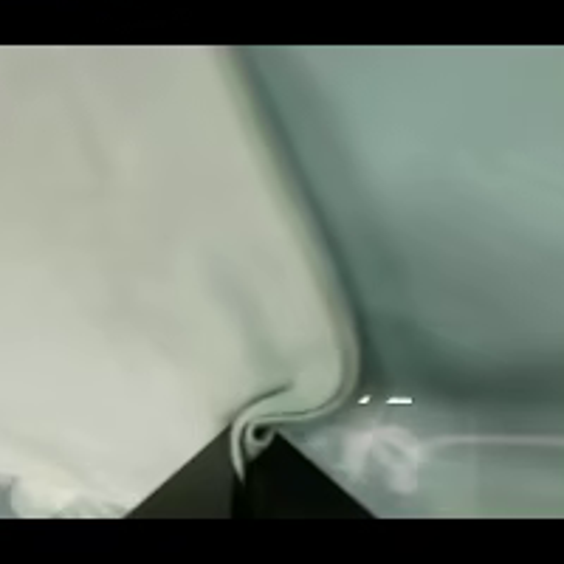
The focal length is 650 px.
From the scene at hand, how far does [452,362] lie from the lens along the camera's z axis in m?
0.155

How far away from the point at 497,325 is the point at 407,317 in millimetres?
20

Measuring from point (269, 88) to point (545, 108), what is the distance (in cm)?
5.4

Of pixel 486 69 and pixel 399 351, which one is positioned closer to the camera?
pixel 486 69

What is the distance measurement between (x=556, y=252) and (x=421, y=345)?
0.132 feet

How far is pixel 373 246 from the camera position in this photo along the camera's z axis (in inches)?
5.83

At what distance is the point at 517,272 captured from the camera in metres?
0.135

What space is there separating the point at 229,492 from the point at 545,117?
0.101m

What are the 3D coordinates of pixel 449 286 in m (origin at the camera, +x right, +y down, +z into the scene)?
(0.037, 0.001, 0.145)

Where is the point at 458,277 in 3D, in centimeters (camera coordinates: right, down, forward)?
(3.8, -0.1, 14.2)

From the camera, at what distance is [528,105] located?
0.383ft

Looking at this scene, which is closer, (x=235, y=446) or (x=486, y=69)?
(x=486, y=69)

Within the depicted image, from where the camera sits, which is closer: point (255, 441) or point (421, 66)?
point (421, 66)

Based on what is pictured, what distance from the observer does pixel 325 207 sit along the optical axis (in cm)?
14.8

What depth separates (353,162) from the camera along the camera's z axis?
0.138 metres

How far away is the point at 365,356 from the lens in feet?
0.550

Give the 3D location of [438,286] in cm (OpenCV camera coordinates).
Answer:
(3.5, 0.1, 14.6)

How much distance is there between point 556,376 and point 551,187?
4.5cm

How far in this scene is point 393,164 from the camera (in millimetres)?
134

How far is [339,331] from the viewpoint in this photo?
16.3 centimetres

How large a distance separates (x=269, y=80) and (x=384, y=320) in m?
0.062
